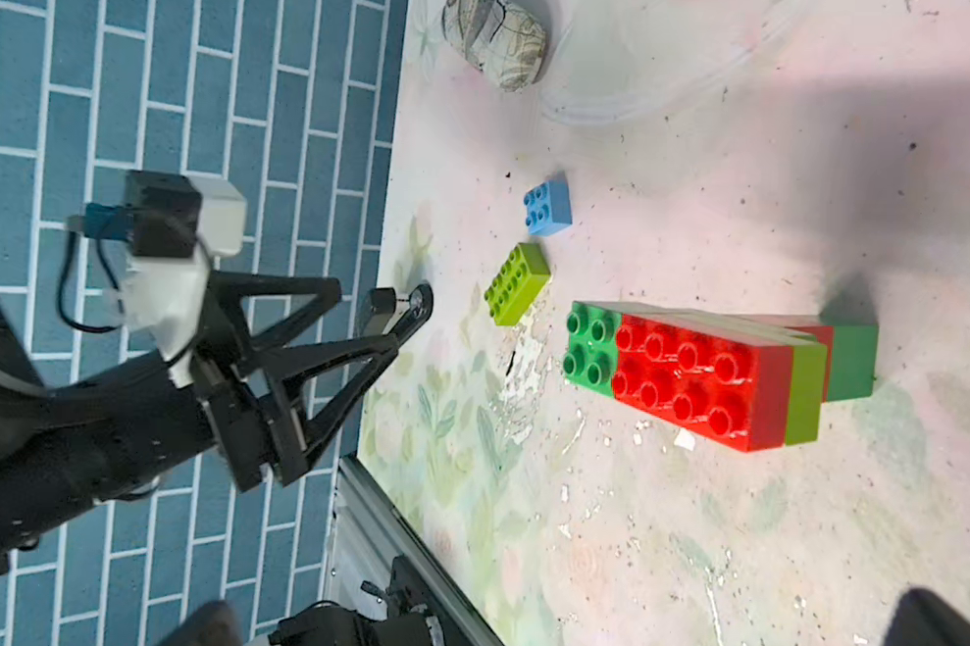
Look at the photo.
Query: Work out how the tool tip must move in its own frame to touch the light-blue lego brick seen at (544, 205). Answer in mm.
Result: left by 8mm, down by 114mm and forward by 402mm
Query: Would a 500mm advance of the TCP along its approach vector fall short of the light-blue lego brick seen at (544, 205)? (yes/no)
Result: no
